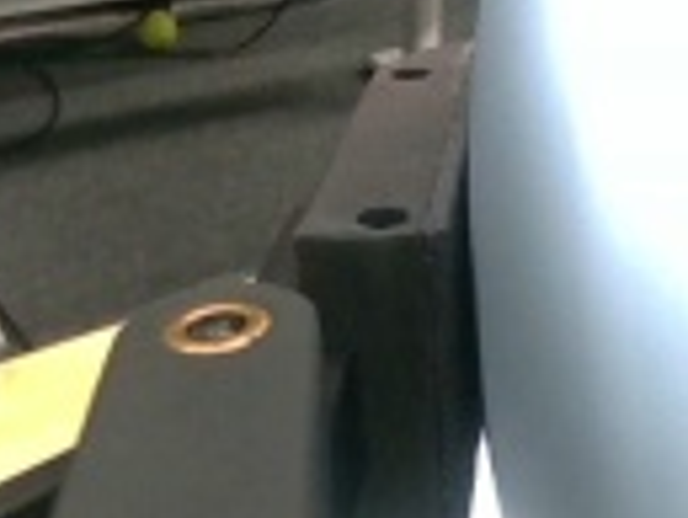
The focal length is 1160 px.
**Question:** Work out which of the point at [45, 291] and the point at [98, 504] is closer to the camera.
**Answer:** the point at [98, 504]

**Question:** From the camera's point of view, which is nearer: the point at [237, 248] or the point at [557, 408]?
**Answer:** the point at [557, 408]

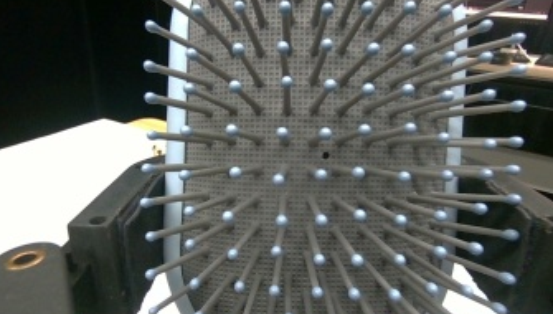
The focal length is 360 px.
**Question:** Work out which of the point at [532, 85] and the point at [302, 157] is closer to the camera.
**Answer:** the point at [302, 157]

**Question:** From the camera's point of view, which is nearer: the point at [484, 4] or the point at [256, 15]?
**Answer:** the point at [256, 15]

